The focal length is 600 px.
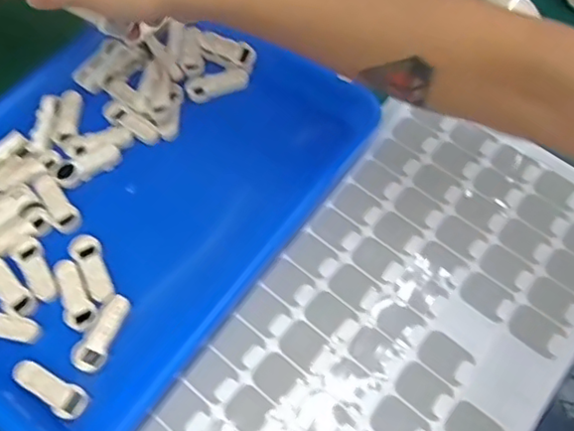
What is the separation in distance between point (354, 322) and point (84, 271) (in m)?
0.188

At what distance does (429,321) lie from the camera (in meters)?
0.405

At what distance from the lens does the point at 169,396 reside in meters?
0.389

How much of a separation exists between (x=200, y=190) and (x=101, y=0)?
15.6 cm

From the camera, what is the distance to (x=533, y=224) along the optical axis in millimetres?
434

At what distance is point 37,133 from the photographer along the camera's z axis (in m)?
0.468

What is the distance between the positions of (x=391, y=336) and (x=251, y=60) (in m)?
0.254

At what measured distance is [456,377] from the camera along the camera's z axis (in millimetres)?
389

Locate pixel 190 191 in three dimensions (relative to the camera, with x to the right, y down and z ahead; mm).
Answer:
(-76, -21, 470)

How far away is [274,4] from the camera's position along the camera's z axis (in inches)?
14.36

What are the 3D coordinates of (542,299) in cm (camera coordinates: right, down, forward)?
(17.3, 5.5, 41.0)

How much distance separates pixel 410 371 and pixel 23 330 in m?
0.254

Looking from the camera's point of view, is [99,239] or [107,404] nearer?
[107,404]

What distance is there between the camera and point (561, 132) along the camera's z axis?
328mm

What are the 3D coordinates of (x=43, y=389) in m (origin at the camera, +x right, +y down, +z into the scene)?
(-0.153, 0.107, 0.387)

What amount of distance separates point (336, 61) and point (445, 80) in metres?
0.072

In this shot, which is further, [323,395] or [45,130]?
[45,130]

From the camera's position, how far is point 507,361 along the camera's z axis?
393 millimetres

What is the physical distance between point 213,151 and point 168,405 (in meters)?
0.198

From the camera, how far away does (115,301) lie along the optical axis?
412mm

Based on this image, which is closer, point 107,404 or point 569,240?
point 107,404
